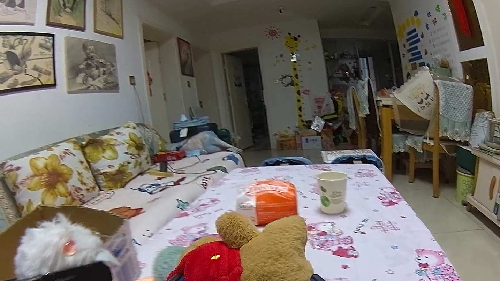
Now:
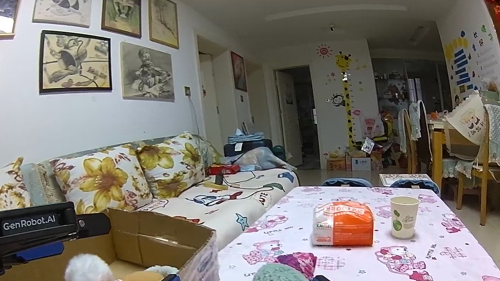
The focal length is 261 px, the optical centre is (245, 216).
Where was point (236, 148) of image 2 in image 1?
[182, 134]
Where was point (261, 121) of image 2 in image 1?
[209, 105]
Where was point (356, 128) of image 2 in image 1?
[306, 107]
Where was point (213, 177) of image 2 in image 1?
[158, 165]
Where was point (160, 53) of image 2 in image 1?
[105, 44]
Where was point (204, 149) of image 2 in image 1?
[150, 137]
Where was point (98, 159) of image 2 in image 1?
[44, 157]
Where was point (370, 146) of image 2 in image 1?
[320, 124]
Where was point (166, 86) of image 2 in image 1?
[110, 78]
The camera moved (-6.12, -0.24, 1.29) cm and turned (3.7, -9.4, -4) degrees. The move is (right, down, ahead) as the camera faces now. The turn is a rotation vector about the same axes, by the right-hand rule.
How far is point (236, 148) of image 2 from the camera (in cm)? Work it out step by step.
Match in image 1: (182, 134)
Lens distortion: small
Without the rotation = (182, 134) rotated by (-3.7, 9.4, 4) degrees = (232, 151)
Parallax in x = 232 - 236 = -4 px, too small to triangulate
Depth by eye ≈ 193.1 cm
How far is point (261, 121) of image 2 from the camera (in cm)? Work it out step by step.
Match in image 1: (209, 105)
Lens distortion: too large to triangulate
Depth by eye ≈ 367.5 cm
